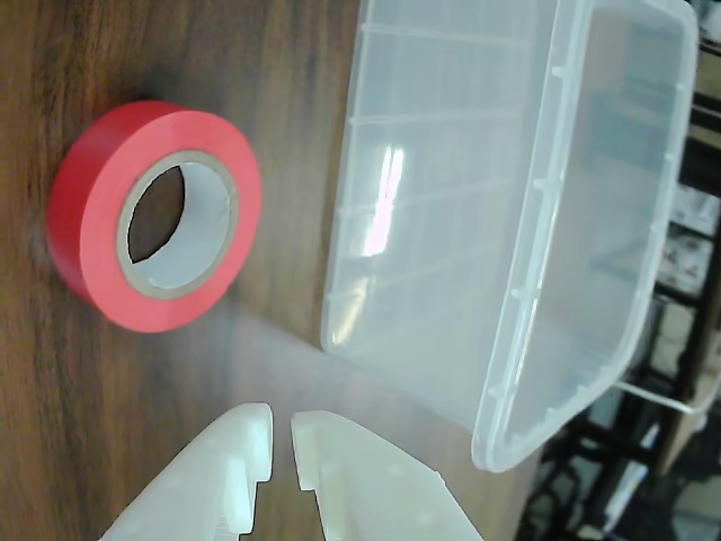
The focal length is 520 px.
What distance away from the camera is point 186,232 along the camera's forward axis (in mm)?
176

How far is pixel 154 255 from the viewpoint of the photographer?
0.172 m

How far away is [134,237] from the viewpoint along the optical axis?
0.544 feet

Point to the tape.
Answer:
(90, 214)

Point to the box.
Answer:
(452,203)

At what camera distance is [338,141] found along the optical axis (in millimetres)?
228
